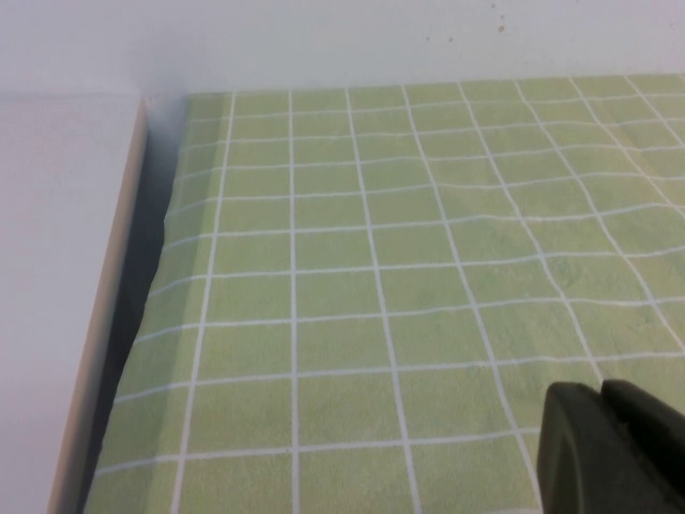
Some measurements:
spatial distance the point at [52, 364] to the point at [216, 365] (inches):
3.2
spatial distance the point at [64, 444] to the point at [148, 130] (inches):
13.9
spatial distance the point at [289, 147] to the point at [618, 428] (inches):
16.7
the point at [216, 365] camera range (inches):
12.8
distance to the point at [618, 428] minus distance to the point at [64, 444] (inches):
-8.0
